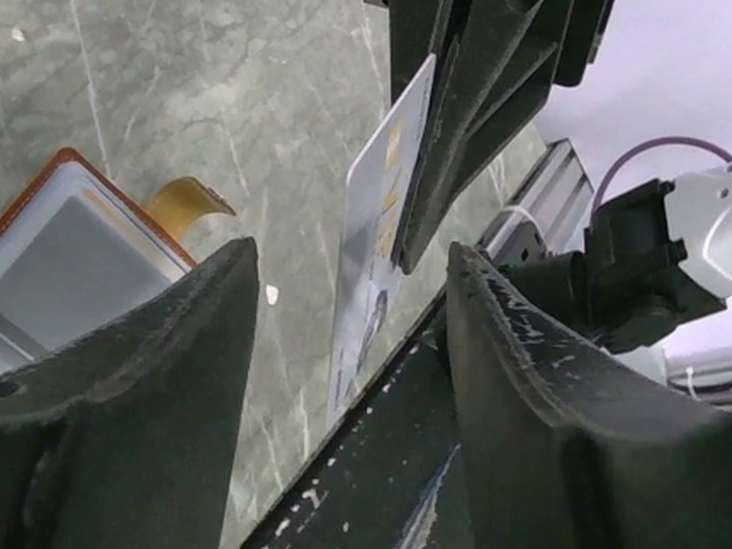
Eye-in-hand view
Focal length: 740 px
[request] Where is the pale credit card at (381, 172) left-right relative to the gripper fingers, and how far?
[reply] Right: 0.6 cm
